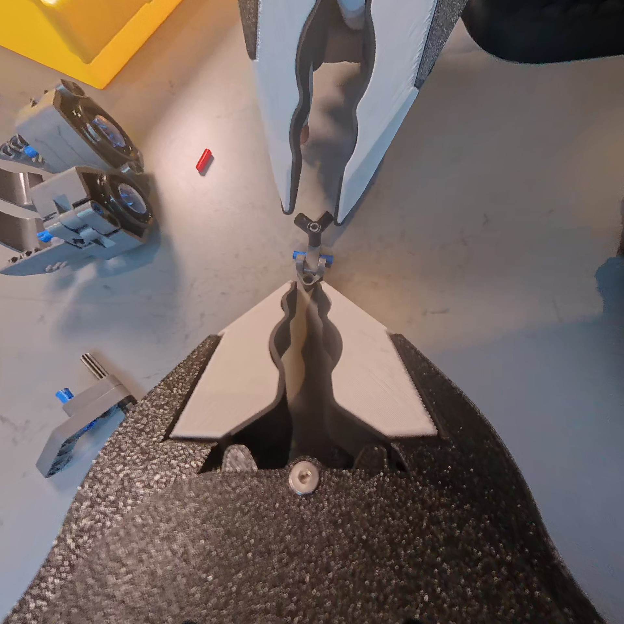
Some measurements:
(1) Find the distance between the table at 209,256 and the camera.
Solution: The scene depth at the table at 209,256 is 159 mm.
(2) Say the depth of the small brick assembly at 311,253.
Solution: The small brick assembly at 311,253 sits 148 mm from the camera.
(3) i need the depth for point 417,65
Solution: The scene depth at point 417,65 is 106 mm.
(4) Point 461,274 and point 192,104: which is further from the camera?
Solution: Between point 461,274 and point 192,104, the one lying at greater depth is point 192,104.
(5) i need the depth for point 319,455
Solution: Along the camera's viewing axis, point 319,455 is 134 mm out.
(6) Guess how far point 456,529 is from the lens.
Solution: Point 456,529 is at a depth of 45 mm.
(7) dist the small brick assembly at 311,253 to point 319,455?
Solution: The 3D distance between the small brick assembly at 311,253 and point 319,455 comes to 108 mm.
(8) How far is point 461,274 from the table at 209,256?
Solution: Between point 461,274 and the table at 209,256, the distance is 153 mm.
